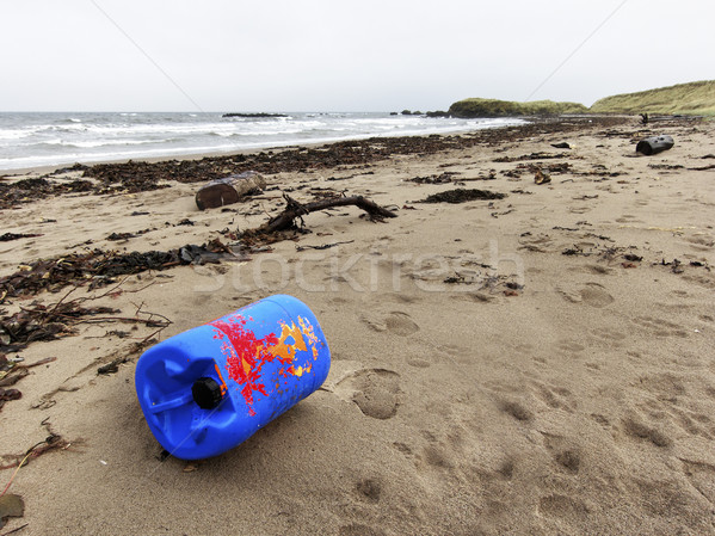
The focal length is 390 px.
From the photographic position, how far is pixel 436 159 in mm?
11160

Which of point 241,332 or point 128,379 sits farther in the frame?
point 128,379

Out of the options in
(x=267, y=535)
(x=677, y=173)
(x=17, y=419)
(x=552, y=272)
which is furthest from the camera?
(x=677, y=173)

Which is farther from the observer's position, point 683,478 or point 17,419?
point 17,419

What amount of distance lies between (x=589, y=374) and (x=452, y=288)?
1.22m

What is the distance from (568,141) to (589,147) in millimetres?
2572

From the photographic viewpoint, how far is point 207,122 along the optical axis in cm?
3940

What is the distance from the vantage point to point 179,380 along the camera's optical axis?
4.97 ft

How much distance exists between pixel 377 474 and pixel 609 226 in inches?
150

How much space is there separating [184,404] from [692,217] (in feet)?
16.8

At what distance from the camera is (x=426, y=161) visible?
10.7 metres

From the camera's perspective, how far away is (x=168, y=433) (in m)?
1.54

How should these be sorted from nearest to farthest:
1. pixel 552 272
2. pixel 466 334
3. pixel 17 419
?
1. pixel 17 419
2. pixel 466 334
3. pixel 552 272

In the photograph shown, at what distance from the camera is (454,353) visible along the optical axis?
233 cm

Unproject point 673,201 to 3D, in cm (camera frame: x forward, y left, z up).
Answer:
(480, -390, 83)

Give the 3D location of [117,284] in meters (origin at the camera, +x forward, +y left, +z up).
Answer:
(3.33, 2.05, -0.14)

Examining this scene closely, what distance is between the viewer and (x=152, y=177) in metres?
9.36

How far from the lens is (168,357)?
148 centimetres

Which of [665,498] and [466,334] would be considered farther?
[466,334]

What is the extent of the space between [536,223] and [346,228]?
7.16 feet

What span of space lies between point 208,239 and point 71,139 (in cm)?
2145

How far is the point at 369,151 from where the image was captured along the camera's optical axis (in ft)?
44.6

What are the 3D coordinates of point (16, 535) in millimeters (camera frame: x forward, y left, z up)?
(1324, 1159, -908)
